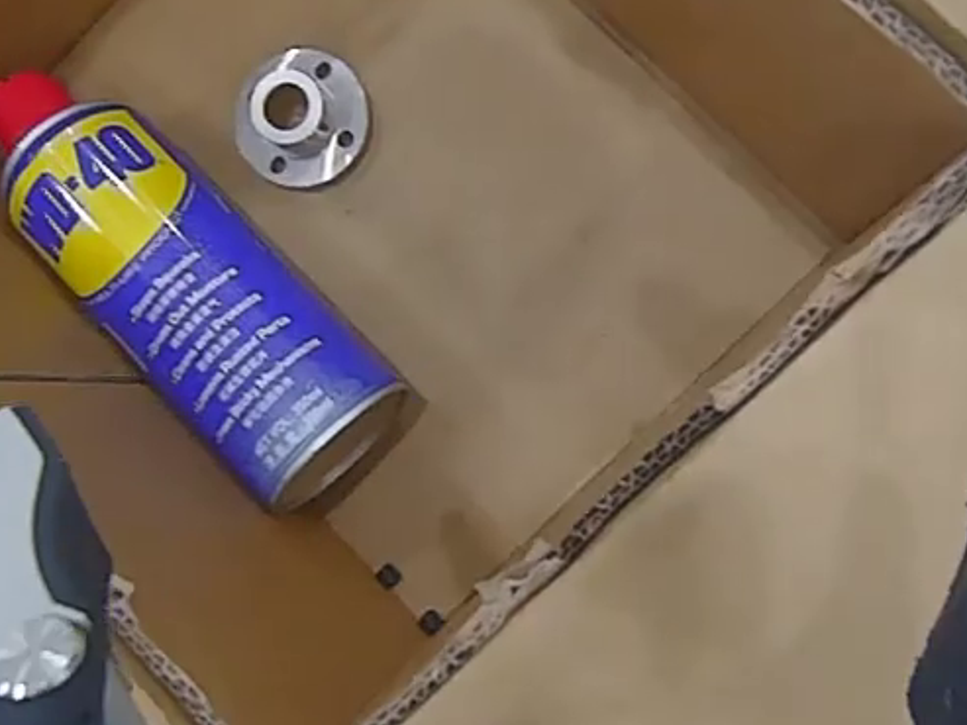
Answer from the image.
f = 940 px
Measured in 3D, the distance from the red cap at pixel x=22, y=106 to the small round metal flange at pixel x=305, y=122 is 105 mm.
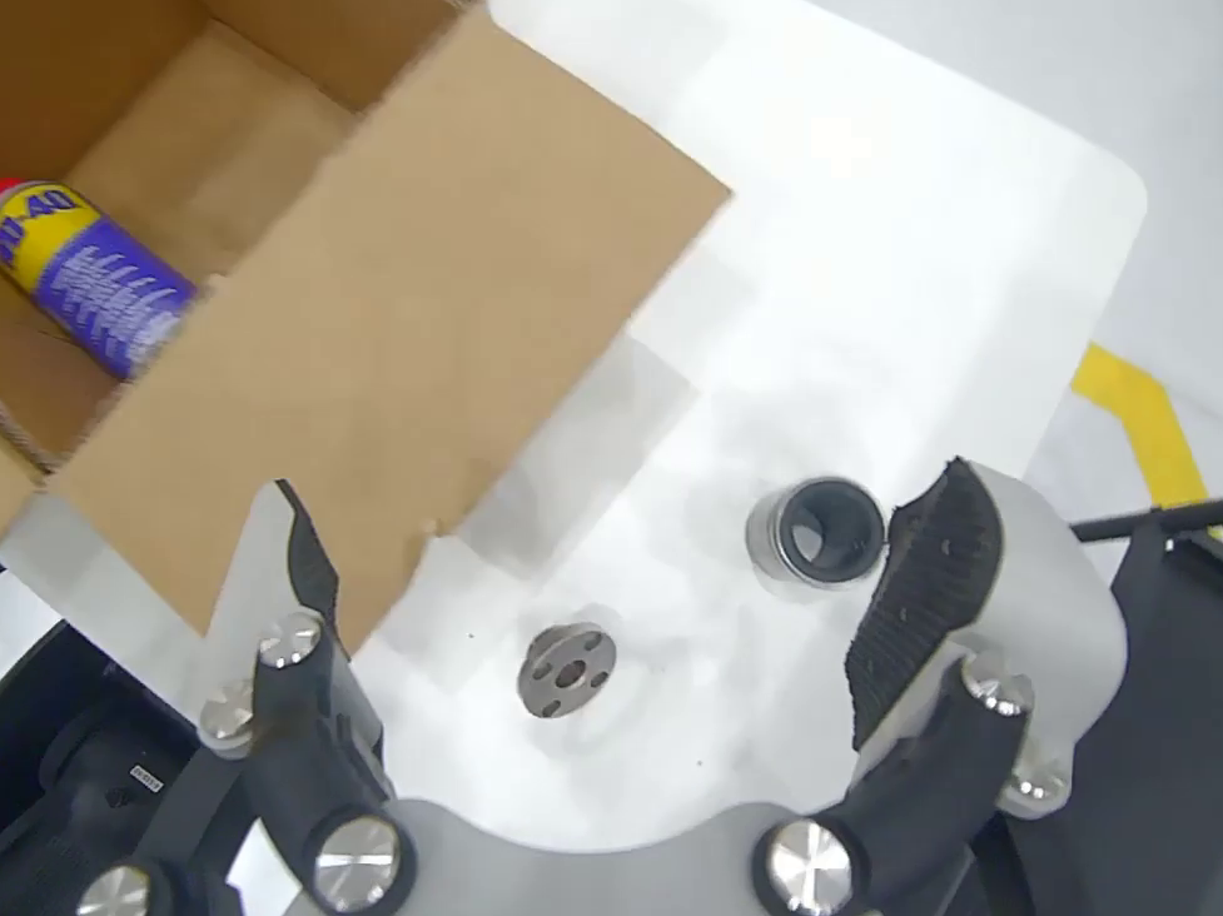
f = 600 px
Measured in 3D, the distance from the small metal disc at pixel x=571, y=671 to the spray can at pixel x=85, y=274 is 337 mm.
